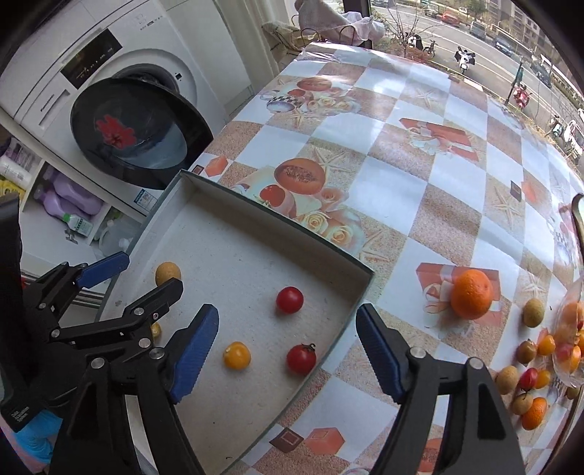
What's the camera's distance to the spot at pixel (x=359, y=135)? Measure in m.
Roughly 0.214 m from the viewpoint.
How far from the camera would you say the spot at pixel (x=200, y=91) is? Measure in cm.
I'd estimate 71.1 cm.
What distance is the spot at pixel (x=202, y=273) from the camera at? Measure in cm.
Maybe 20.0 cm.
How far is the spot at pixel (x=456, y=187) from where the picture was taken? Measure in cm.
The spot at pixel (x=456, y=187) sits about 17.0 cm away.
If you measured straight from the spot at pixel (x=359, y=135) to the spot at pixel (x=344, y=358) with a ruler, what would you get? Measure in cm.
About 22.0 cm apart.
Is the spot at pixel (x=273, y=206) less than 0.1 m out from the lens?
no
